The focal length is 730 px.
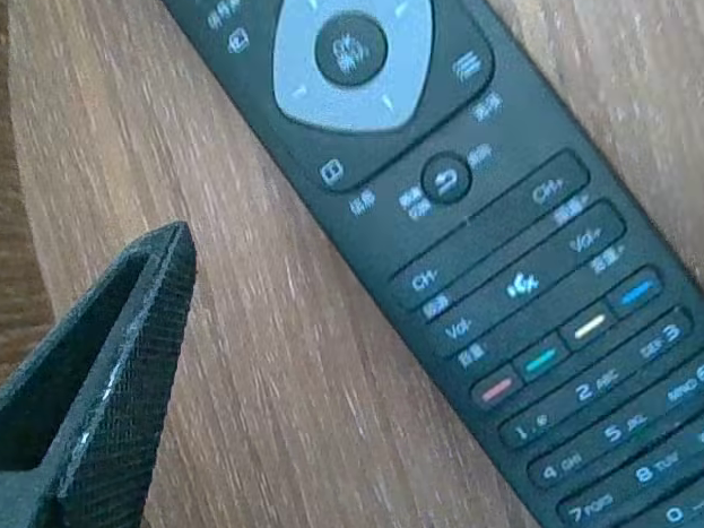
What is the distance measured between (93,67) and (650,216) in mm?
131

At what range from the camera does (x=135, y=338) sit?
0.090 meters

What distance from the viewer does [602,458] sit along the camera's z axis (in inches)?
5.25

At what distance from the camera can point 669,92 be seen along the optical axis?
0.141m

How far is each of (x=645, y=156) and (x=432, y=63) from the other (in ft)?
0.157

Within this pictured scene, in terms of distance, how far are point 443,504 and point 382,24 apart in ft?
0.337

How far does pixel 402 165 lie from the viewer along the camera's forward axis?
138mm

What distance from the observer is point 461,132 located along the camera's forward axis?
0.135m

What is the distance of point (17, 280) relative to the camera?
17.2 cm

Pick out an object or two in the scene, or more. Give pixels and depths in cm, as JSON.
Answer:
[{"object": "black remote", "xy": [394, 58], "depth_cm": 13.6}]

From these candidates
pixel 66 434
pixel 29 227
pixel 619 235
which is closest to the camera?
pixel 66 434

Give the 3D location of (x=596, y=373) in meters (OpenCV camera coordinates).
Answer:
(0.046, 0.020, 0.132)

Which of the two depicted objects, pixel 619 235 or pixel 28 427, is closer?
pixel 28 427

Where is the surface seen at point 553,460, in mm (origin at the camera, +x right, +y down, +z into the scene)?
(38, 37, 135)

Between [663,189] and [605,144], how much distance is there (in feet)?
0.049

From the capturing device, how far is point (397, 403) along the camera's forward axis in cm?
16.2

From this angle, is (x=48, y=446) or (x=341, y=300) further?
(x=341, y=300)

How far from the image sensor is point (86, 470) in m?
0.076
